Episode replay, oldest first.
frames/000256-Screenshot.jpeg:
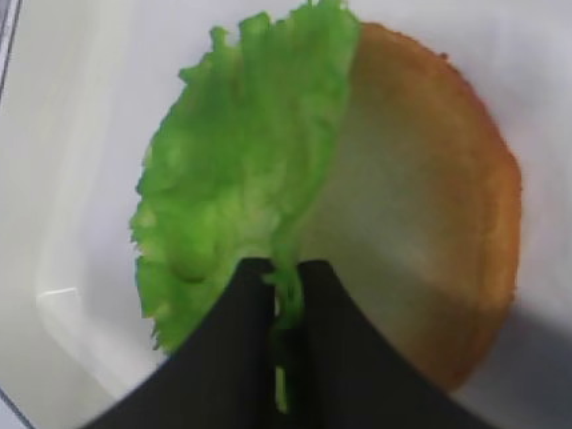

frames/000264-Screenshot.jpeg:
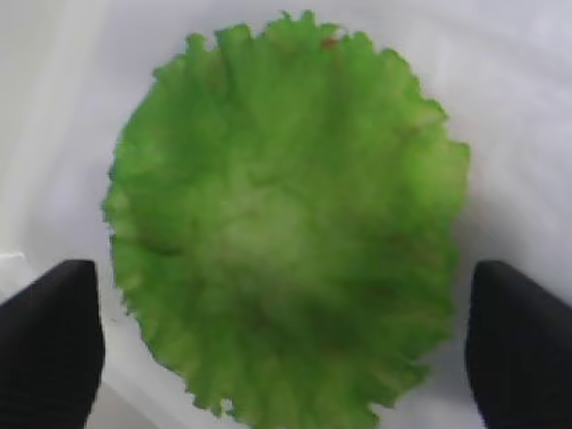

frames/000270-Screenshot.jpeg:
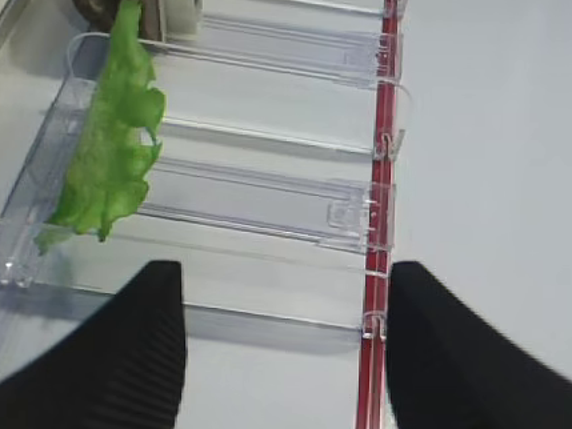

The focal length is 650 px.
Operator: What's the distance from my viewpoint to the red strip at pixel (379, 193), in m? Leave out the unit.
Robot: 0.347
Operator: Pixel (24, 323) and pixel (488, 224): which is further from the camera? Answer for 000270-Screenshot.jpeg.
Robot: pixel (488, 224)
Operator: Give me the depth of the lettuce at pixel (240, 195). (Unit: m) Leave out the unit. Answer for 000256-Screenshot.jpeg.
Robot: 0.161
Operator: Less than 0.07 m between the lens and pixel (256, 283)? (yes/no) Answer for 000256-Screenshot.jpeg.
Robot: no
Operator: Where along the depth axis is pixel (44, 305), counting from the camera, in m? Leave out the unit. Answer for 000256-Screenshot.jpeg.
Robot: 0.254
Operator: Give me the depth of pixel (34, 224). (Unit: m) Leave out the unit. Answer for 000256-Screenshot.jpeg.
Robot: 0.244
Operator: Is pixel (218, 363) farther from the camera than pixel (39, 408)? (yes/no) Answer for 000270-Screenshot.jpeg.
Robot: yes
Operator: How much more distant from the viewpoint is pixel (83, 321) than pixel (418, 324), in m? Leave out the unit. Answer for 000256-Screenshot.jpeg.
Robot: 0.102
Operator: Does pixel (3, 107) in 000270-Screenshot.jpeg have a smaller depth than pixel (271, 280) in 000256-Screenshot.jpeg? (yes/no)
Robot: no
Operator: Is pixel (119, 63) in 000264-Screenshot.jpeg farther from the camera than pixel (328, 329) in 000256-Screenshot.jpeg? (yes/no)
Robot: yes
